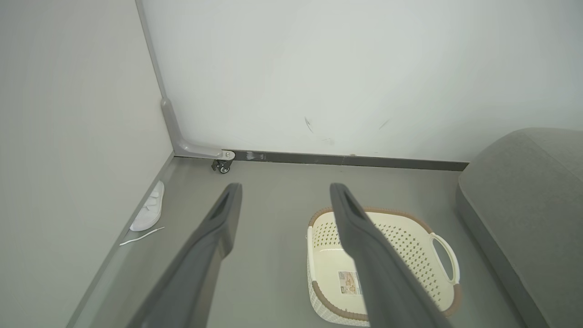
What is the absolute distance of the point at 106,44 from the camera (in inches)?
16.73

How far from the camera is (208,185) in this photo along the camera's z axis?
0.752 metres

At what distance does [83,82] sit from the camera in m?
0.381

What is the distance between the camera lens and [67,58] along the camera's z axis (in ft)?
1.134

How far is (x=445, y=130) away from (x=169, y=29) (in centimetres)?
91.5

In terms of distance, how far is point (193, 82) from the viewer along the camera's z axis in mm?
655

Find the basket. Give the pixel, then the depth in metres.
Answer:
(414, 256), 0.524 metres

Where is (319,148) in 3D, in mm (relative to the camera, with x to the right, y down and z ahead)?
(109, -36, 829)

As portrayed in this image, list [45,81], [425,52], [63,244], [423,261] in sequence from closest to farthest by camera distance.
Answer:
[45,81]
[63,244]
[423,261]
[425,52]

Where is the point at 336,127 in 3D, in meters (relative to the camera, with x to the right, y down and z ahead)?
(0.159, -0.107, 0.766)

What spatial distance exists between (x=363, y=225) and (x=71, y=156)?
1.637 ft

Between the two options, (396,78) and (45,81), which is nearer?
(45,81)

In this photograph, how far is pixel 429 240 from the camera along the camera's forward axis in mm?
489

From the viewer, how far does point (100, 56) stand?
1.361 ft

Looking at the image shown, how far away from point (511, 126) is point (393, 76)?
0.519 m

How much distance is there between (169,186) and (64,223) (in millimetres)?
372

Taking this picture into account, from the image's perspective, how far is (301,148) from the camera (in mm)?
828

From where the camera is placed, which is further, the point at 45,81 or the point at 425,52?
the point at 425,52
